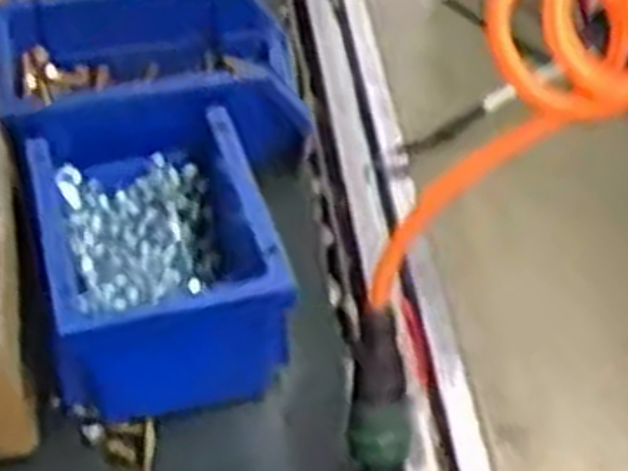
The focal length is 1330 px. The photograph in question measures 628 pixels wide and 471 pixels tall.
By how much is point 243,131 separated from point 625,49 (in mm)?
222

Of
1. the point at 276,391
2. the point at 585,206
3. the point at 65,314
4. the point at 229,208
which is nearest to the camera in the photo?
the point at 65,314

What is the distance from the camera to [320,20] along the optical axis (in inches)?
32.75

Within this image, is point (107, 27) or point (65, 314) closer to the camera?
point (65, 314)

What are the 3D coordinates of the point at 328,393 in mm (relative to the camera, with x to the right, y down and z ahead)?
(7, 72, 608)

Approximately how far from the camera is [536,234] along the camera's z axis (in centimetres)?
72.9

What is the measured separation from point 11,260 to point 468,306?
0.755ft

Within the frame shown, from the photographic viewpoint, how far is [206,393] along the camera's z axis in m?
0.58

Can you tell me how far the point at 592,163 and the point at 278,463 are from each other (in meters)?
0.28

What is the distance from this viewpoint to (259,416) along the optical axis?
1.926 feet

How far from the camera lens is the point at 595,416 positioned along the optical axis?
0.64 meters

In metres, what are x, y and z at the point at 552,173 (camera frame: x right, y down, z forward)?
(0.132, -0.035, 0.744)

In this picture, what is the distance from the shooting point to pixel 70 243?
2.075ft

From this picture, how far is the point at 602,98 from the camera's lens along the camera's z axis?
0.49 m

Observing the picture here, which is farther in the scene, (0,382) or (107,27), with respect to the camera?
(107,27)

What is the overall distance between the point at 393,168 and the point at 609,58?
0.838 feet

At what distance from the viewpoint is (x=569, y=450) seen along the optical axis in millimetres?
617

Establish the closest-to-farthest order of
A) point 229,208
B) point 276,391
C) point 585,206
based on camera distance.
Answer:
1. point 276,391
2. point 229,208
3. point 585,206

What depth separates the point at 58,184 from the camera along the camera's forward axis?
63.6 cm

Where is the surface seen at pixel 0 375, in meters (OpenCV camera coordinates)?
(-0.125, 0.056, 0.529)

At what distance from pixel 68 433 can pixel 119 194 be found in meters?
0.13

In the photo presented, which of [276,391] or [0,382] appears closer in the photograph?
[0,382]

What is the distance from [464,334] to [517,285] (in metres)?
0.06
